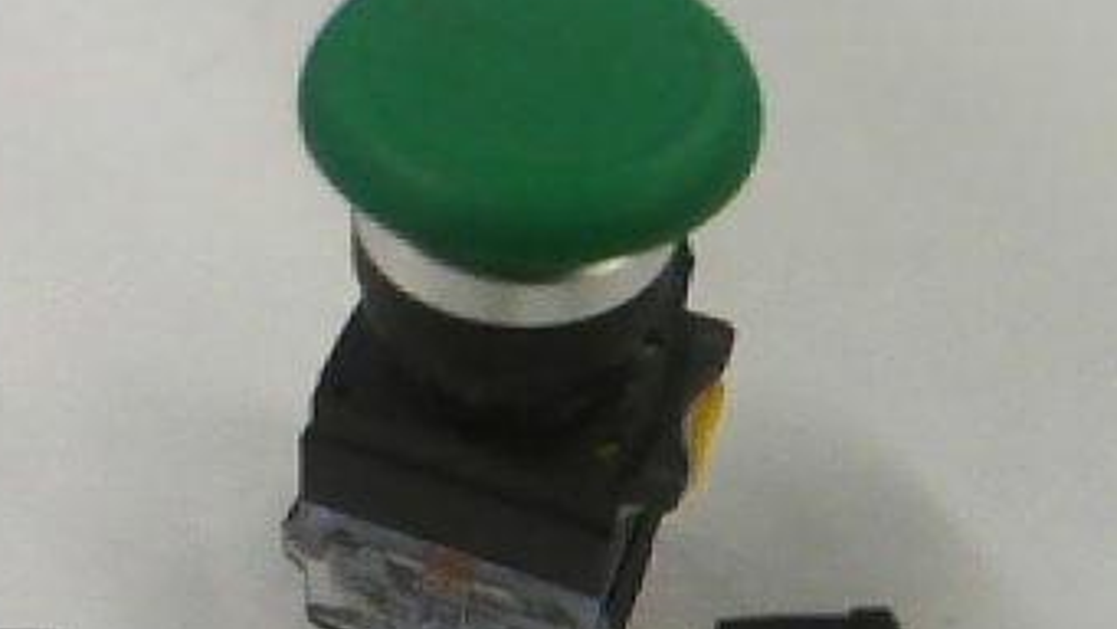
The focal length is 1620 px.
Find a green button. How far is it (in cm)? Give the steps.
Location: (535, 109)
Edge pixels: (314, 159), (740, 53)
Size in the image = √((740 - 314)² + (159 - 53)²) = 439 px
Real size ≈ 3.5 cm
Distance = focal length · real size / size in the image = 1620 · 3.5 / 439 = 12.9 cm
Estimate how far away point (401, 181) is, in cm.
12.2
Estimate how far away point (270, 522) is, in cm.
18.7
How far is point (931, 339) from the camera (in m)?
0.208
